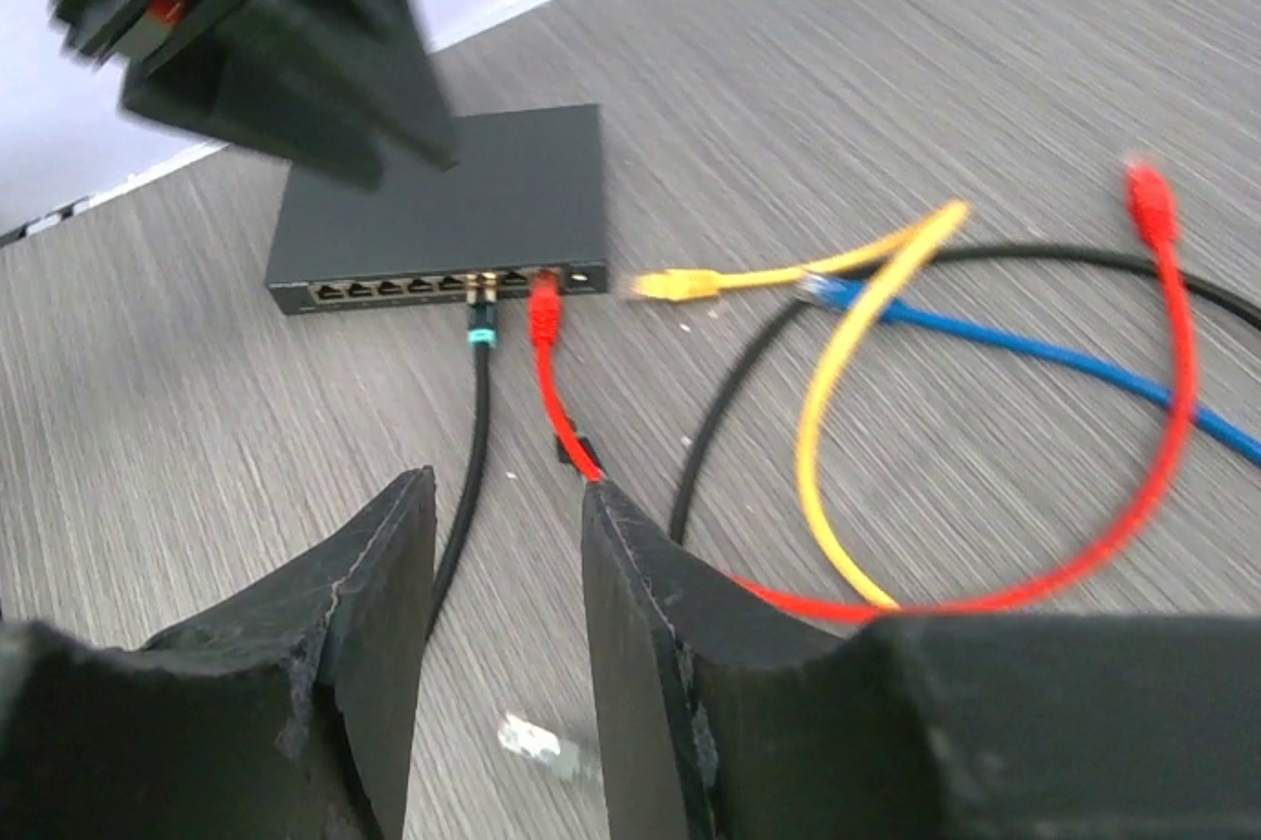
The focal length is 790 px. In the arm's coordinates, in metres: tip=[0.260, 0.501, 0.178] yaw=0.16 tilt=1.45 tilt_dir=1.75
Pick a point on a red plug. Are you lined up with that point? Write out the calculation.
Red plug: at (1148, 194)
Going straight down, the gripper lands at: (566, 689)
Gap right in the image ≈ 0.253 m
Gap up in the image ≈ 0.184 m
Image right, in the arm's axes = (cos(yaw), sin(yaw)) = (cos(0.16), sin(0.16)) = (0.987, 0.159)
Image up, in the arm's axes = (-sin(yaw), cos(yaw)) = (-0.159, 0.987)
Move = gap right × image right + gap up × image up = 0.253 × (0.987, 0.159) + 0.184 × (-0.159, 0.987) = (0.220, 0.222) m
New position = tip + move = (0.260, 0.501) + (0.220, 0.222) = (0.480, 0.723) m
Length of the move = √(0.220² + 0.222²) = 0.313 m
Lined up (within 0.02 m)? 0.313 ≥ 0.02, so no
